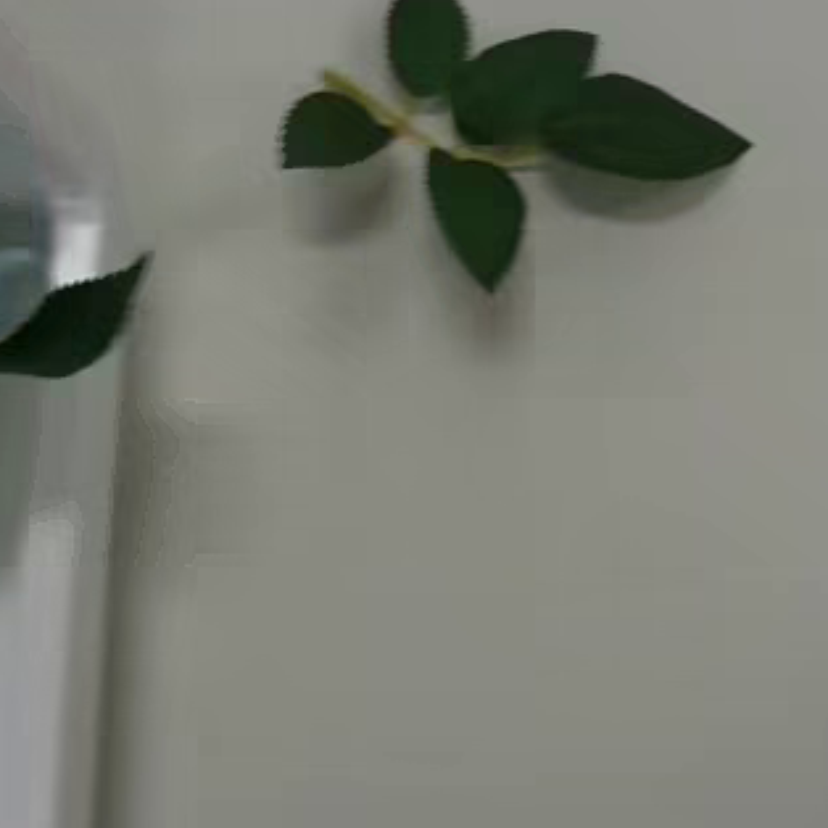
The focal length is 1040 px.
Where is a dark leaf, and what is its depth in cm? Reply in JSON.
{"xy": [618, 125], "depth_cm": 33.7}
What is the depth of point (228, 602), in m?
0.293
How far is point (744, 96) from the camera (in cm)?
35.8
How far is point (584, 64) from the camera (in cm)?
34.4
